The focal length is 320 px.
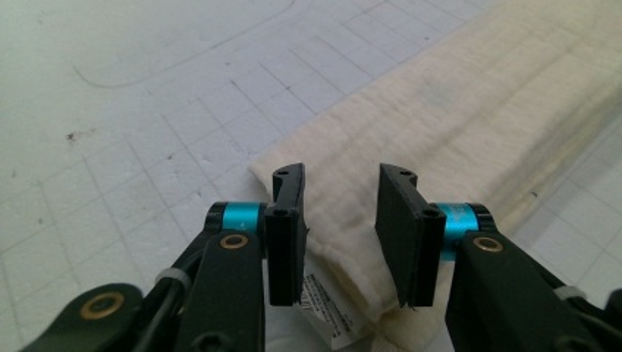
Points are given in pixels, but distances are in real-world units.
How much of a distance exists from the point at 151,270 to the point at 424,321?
0.310 feet

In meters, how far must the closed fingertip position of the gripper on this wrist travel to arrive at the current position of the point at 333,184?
0.017

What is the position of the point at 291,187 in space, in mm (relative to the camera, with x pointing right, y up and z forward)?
(-5, -3, 85)

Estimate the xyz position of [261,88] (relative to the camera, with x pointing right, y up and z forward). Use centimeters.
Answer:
(-2.6, 4.6, 16.6)

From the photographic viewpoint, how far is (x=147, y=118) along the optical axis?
156 millimetres

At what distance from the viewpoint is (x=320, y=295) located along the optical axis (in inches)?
4.08

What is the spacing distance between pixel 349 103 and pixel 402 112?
0.026 meters

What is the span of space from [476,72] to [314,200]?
0.122m

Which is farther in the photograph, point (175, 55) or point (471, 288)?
point (175, 55)

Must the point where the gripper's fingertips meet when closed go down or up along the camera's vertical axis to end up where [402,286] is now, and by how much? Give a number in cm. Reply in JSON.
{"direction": "down", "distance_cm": 2.0}

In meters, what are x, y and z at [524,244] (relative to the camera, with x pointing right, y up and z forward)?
(0.081, -0.026, 0.120)

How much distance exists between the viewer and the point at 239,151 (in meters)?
0.144

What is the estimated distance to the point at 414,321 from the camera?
90 mm

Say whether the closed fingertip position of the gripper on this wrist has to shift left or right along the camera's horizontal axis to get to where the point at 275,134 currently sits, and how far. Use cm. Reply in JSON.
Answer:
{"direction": "left", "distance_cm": 2.6}

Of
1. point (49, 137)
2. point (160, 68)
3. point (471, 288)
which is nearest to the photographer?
point (471, 288)

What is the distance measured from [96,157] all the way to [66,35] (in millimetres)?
105

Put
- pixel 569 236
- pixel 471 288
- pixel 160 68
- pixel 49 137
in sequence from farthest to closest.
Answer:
pixel 160 68
pixel 49 137
pixel 569 236
pixel 471 288

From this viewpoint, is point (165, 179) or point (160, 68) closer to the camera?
point (165, 179)

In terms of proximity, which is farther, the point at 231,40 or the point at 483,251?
the point at 231,40

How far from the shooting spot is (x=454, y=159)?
0.463 ft

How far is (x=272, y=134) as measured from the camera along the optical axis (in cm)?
15.0

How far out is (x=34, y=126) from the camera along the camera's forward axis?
15.4 cm

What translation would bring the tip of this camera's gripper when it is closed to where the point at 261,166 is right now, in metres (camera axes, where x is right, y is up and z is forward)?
(-0.031, 0.012, 0.025)

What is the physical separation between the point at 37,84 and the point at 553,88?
27.4 cm

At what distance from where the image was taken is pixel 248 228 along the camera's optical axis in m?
0.078

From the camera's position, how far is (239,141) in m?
0.148

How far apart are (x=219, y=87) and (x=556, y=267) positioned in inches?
6.59
